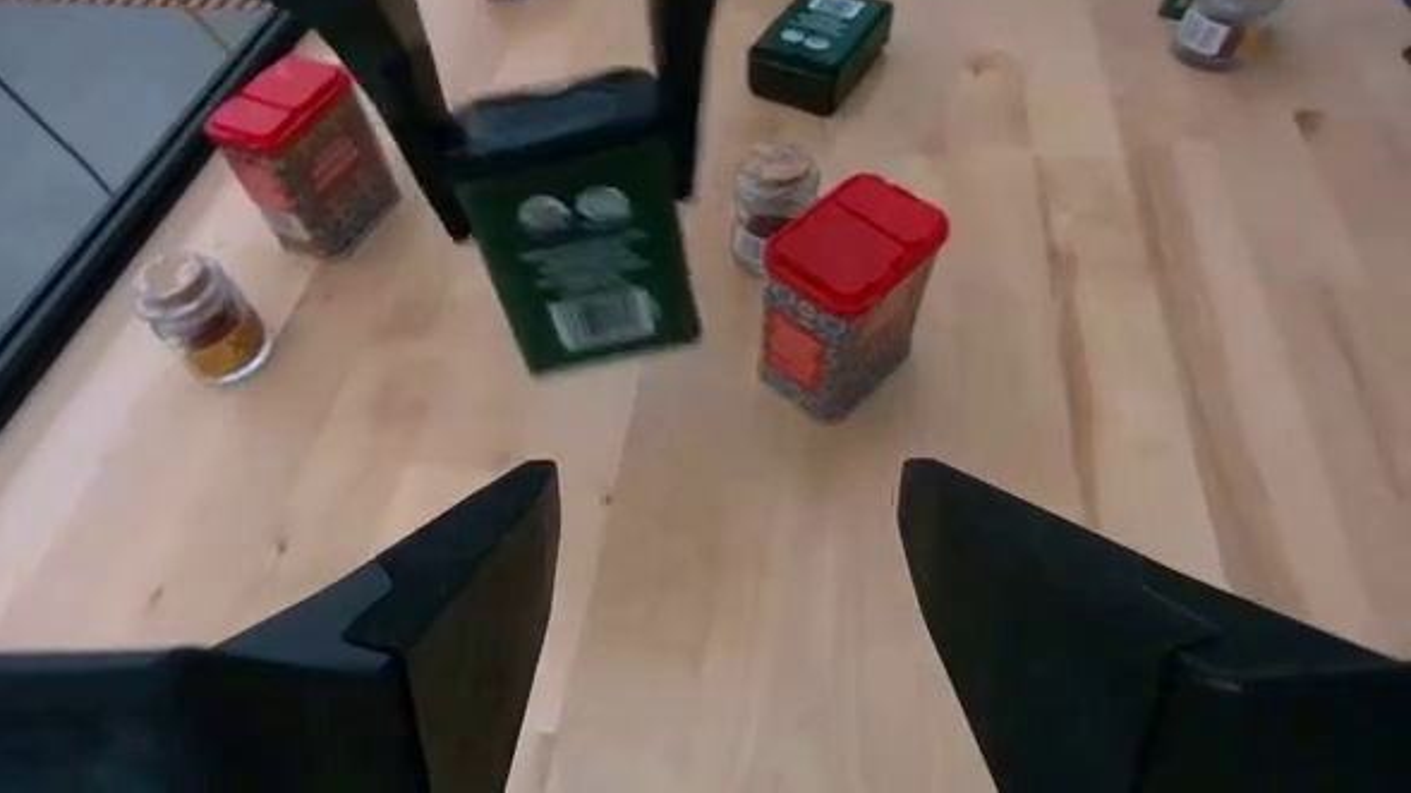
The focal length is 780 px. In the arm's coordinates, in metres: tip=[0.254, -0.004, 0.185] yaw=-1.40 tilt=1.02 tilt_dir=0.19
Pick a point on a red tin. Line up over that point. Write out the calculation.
Red tin: at (305, 152)
Spot straight below the gripper: (708, 779)
Error right in the picture ~ -0.182 m
Error up in the picture ~ 0.261 m
Picture right, in the arm's axes = (cos(yaw), sin(yaw)) = (cos(-1.40), sin(-1.40)) = (0.170, -0.985)
Picture up, in the arm's axes = (-sin(yaw), cos(yaw)) = (0.985, 0.170)
Move = error right * picture right + error up * picture up = -0.182 * (0.170, -0.985) + 0.261 * (0.985, 0.170) = (0.226, 0.224) m
New position = tip + move = (0.254, -0.004) + (0.226, 0.224) = (0.480, 0.220) m
Distance to move = sqrt(0.226**2 + 0.224**2) = 0.318 m
Lined up already (within 0.02 m)? 0.318 >= 0.02, so no
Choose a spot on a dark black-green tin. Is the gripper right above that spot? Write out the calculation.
Dark black-green tin: at (578, 231)
Spot straight below the gripper: (708, 779)
Error right in the picture ~ -0.032 m
Error up in the picture ~ 0.107 m
Picture right, in the arm's axes = (cos(yaw), sin(yaw)) = (cos(-1.40), sin(-1.40)) = (0.170, -0.985)
Picture up, in the arm's axes = (-sin(yaw), cos(yaw)) = (0.985, 0.170)
Move = error right * picture right + error up * picture up = -0.032 * (0.170, -0.985) + 0.107 * (0.985, 0.170) = (0.100, 0.050) m
New position = tip + move = (0.254, -0.004) + (0.100, 0.050) = (0.354, 0.046) m
Distance to move = sqrt(0.100**2 + 0.050**2) = 0.112 m
Lined up (within 0.02 m)? 0.112 >= 0.02, so no
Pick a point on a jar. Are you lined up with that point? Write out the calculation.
Jar: at (202, 315)
Spot straight below the gripper: (708, 779)
Error right in the picture ~ -0.219 m
Error up in the picture ~ 0.182 m
Picture right, in the arm's axes = (cos(yaw), sin(yaw)) = (cos(-1.40), sin(-1.40)) = (0.170, -0.985)
Picture up, in the arm's axes = (-sin(yaw), cos(yaw)) = (0.985, 0.170)
Move = error right * picture right + error up * picture up = -0.219 * (0.170, -0.985) + 0.182 * (0.985, 0.170) = (0.142, 0.247) m
New position = tip + move = (0.254, -0.004) + (0.142, 0.247) = (0.396, 0.243) m
Distance to move = sqrt(0.142**2 + 0.247**2) = 0.285 m
Lined up (within 0.02 m)? 0.285 >= 0.02, so no
